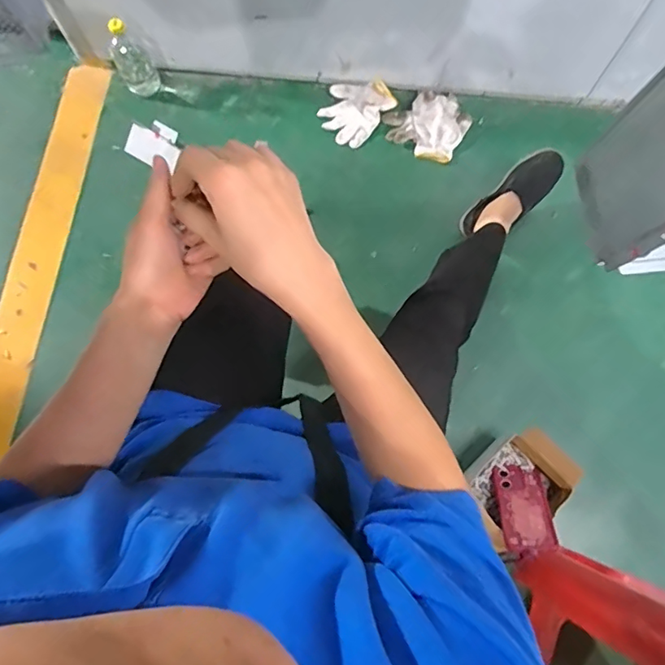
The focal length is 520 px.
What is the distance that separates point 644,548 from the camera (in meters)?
1.028

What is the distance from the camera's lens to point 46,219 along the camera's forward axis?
3.759 ft

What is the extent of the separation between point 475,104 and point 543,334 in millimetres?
576

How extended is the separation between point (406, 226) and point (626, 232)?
80.0 centimetres

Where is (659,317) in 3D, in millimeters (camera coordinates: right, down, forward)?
(693, -32, 1102)

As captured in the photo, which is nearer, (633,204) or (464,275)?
(633,204)

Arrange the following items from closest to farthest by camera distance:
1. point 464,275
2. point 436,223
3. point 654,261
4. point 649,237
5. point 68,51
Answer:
point 649,237
point 654,261
point 464,275
point 436,223
point 68,51

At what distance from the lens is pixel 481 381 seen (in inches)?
41.21

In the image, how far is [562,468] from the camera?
896 millimetres

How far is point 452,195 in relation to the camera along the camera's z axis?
3.908 feet

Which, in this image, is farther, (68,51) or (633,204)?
(68,51)

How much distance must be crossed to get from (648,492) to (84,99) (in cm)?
151.9

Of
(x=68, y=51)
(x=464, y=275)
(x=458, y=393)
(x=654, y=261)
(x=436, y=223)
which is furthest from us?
(x=68, y=51)

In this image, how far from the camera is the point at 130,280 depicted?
369 millimetres

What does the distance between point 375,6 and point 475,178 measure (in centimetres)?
41.7

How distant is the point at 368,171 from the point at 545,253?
44.0cm

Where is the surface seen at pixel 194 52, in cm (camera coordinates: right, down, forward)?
(-31.8, -64.7, 120.3)

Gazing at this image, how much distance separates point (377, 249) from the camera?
113.9 centimetres

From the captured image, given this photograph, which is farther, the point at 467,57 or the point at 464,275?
the point at 467,57

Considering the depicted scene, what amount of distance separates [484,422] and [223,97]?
963 millimetres

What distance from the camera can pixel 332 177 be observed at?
1199 millimetres

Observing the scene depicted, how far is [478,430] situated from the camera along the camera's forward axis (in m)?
1.044

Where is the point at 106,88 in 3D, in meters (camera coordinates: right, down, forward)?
(-0.552, -0.596, 1.269)
